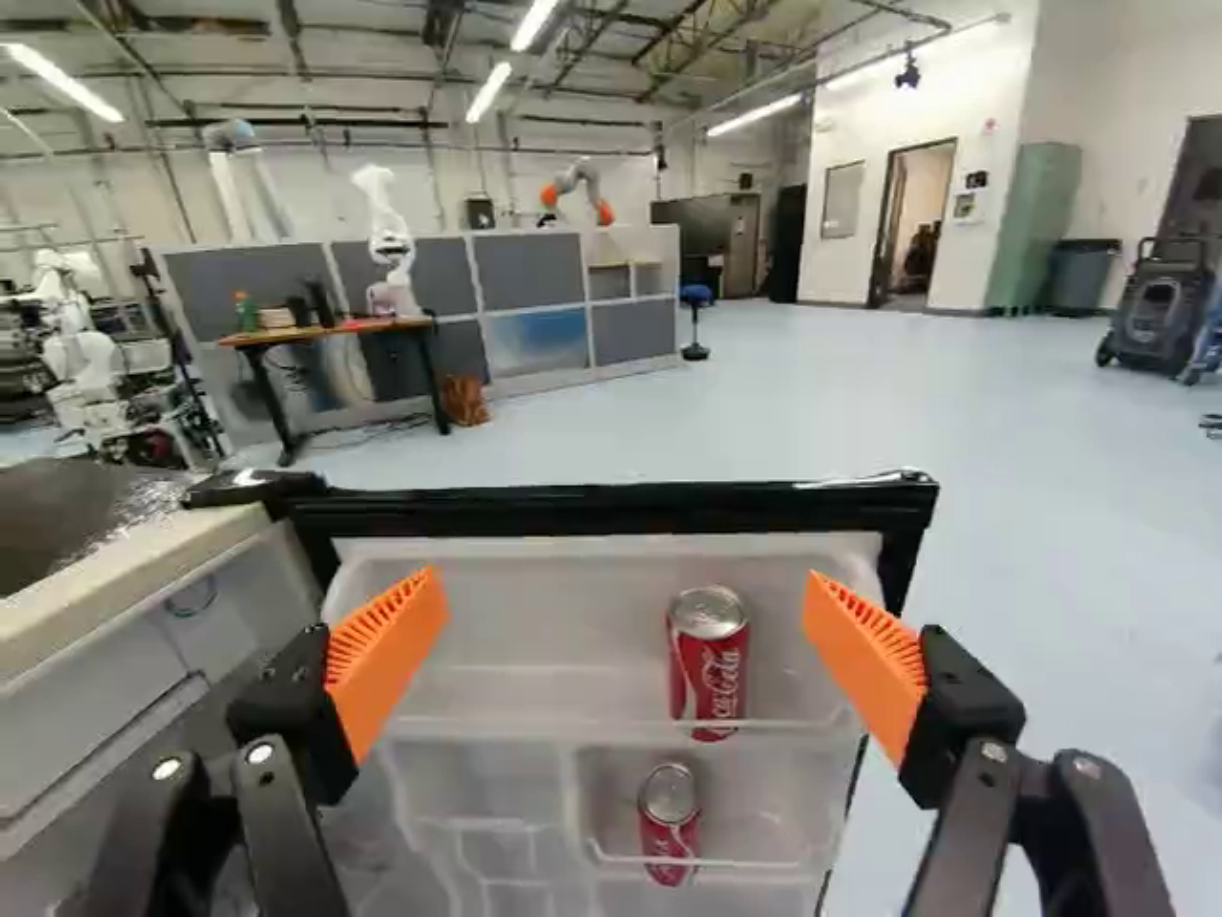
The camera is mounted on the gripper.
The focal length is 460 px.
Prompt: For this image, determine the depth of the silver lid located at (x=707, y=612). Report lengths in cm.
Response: The silver lid located at (x=707, y=612) sits about 31.4cm away.

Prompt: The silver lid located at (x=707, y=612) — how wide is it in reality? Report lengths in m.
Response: Best guess: 0.035m.

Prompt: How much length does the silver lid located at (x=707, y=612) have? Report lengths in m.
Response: That's around 0.050m.

